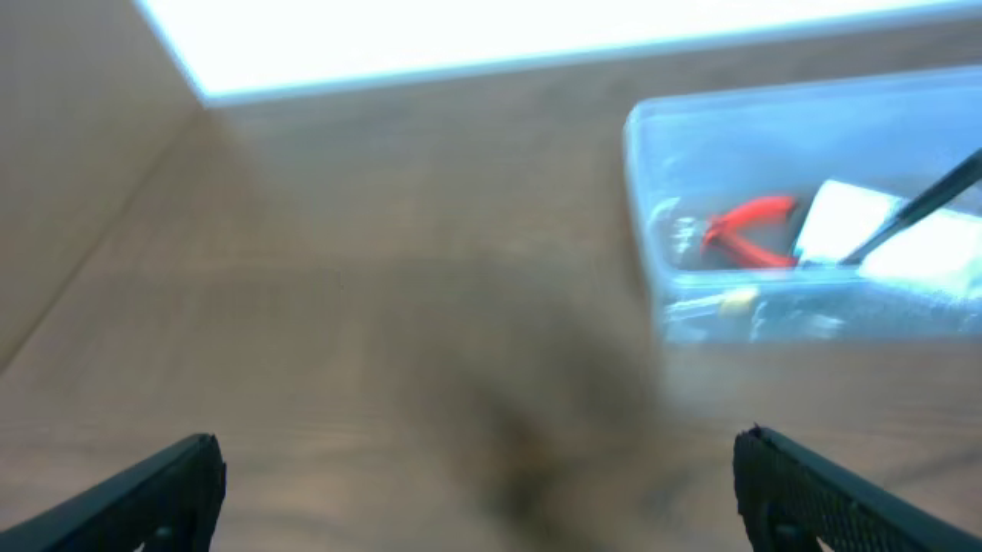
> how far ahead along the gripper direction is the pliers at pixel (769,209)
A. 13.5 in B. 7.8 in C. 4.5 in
A. 13.5 in
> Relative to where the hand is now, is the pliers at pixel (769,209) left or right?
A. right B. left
A. right
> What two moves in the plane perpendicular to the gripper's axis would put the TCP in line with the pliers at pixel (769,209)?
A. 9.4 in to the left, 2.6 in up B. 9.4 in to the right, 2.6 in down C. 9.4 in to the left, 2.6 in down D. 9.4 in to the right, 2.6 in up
B. 9.4 in to the right, 2.6 in down
